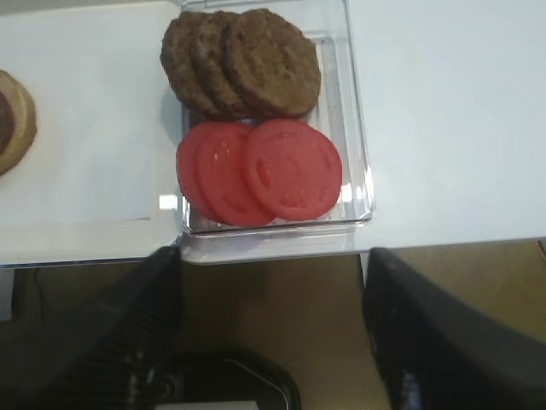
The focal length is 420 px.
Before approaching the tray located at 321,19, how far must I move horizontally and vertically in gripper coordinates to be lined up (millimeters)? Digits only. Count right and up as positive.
44, 74

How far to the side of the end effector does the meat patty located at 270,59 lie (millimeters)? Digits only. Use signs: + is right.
-2

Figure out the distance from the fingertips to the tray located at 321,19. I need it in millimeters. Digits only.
319

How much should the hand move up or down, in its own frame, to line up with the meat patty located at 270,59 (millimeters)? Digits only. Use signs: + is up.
45

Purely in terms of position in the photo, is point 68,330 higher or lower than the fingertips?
lower

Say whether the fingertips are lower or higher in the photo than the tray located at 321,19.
lower

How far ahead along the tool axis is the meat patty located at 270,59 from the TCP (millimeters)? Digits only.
227

